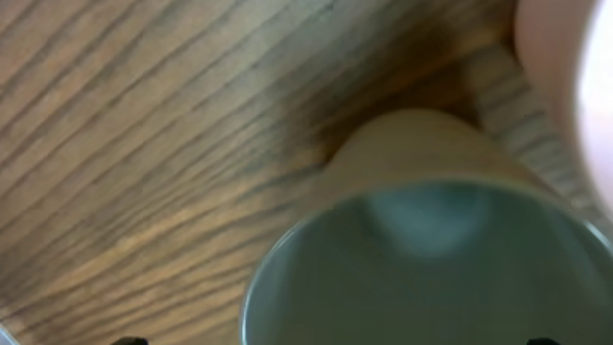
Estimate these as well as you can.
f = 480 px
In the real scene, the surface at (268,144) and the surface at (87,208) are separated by 80 millimetres, point to point.
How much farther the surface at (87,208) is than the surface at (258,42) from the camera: 35 millimetres.
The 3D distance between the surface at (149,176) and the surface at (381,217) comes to 87 millimetres.
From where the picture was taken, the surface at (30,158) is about 188 millimetres away.
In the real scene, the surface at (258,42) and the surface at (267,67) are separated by 8 millimetres, point to point.
